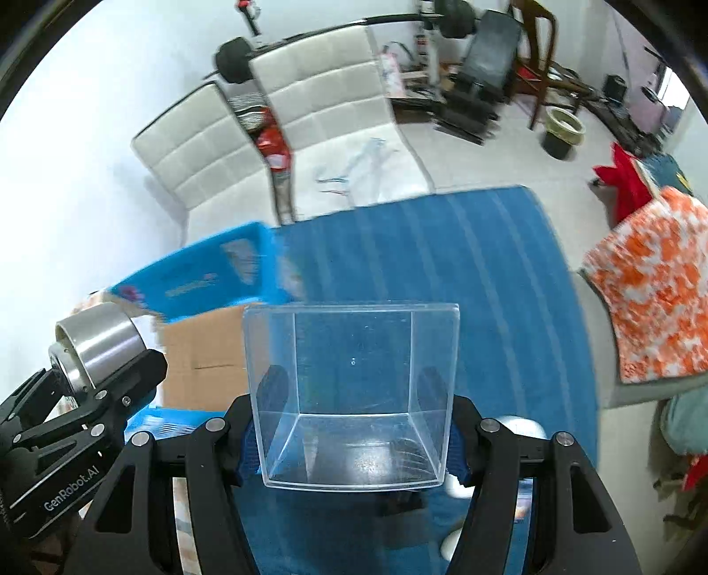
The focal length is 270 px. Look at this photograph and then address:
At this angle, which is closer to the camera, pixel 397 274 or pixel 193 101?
pixel 397 274

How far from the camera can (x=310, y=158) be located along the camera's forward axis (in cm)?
86.8

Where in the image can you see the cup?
(95, 341)

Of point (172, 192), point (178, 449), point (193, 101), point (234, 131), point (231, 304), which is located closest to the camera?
point (178, 449)

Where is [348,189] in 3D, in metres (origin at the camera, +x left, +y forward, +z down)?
(0.017, 0.772, -0.325)

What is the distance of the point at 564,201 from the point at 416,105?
1.02 metres

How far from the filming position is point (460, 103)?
112.1 cm

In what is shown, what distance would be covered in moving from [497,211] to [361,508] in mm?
417

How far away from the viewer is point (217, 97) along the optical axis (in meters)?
0.65

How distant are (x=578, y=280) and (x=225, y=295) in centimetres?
91.0

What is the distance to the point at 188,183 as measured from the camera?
897mm

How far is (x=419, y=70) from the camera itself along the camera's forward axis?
4.274ft

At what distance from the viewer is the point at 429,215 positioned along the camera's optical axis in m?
0.35

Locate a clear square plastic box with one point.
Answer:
[352,394]

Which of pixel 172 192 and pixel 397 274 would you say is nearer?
pixel 397 274

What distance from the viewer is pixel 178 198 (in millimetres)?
939

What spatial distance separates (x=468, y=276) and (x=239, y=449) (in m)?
0.31

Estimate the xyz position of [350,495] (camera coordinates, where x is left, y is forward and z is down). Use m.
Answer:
(0.005, 0.253, 0.223)

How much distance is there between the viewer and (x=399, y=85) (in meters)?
1.22
